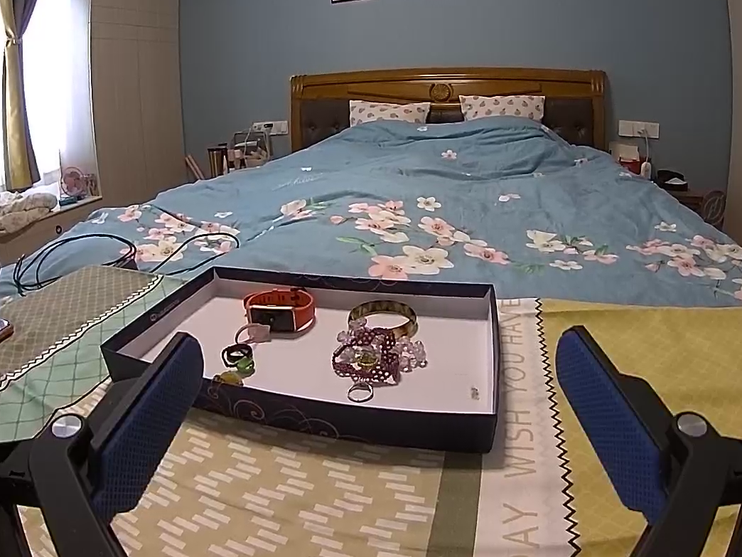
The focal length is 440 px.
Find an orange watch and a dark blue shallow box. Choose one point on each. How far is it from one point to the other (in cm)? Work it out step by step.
Orange watch: pixel (277, 311), depth ≈ 37.4 cm
Dark blue shallow box: pixel (463, 311), depth ≈ 39.9 cm
Difference in the image plane ≈ 17.0 cm
Depth difference = 39.9 - 37.4 = 2.5 cm
Distance = √(difference in the image plane² + depth difference²) = √(17.0² + 2.5²) = 17.2 cm
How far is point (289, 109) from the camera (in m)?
2.66
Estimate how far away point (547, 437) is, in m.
0.24
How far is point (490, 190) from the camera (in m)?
1.30
